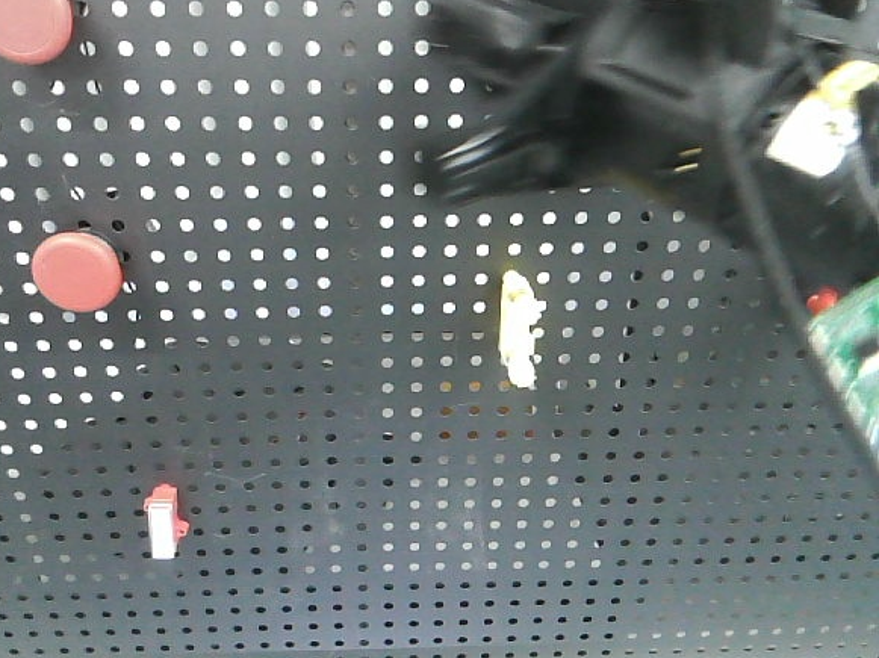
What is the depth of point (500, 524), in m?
0.44
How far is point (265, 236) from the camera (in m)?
0.36
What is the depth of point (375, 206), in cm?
35.6
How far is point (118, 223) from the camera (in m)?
0.35
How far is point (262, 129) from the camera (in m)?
0.34
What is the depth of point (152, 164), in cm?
34.1
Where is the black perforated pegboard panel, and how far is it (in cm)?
(218, 378), 39.1 cm
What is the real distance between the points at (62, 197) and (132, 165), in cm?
3.7
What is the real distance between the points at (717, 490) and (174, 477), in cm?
31.5
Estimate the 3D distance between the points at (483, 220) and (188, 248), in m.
0.14
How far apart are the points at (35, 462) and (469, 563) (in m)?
0.26
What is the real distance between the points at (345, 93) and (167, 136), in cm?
8.3
